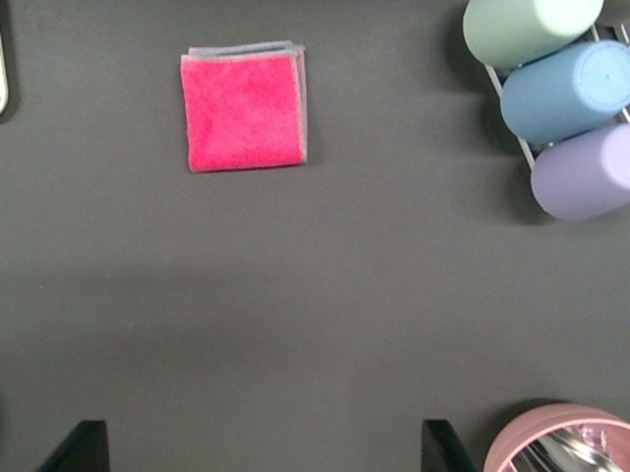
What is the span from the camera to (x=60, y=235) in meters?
0.58

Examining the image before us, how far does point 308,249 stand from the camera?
58.3 cm

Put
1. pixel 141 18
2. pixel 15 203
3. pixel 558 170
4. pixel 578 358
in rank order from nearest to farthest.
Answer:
pixel 558 170 < pixel 141 18 < pixel 15 203 < pixel 578 358

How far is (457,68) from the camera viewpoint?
1.794 feet

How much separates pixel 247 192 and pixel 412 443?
35.3 centimetres

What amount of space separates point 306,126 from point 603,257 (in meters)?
0.35

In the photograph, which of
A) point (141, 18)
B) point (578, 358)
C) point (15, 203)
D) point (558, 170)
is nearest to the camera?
point (558, 170)

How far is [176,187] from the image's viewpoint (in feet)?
1.86

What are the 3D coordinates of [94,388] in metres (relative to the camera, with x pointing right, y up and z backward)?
(-0.261, -0.181, -0.615)

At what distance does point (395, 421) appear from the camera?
2.052ft

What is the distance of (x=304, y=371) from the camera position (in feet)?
2.01

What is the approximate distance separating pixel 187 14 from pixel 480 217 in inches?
14.46

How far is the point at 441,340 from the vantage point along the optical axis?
60.6 cm

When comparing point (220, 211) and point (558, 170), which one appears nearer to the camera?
point (558, 170)

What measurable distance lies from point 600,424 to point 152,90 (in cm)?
58.8

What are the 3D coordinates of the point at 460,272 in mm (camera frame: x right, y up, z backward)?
(158, -40, -590)

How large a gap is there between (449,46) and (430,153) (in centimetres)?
10.7

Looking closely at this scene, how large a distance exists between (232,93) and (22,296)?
33.4cm

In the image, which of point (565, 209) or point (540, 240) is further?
point (540, 240)

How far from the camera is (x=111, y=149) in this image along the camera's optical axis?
559mm

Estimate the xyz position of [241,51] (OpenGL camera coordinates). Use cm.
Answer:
(-7.4, 18.3, -53.2)

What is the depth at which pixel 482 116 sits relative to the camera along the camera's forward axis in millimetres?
557

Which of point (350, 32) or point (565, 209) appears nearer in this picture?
point (565, 209)
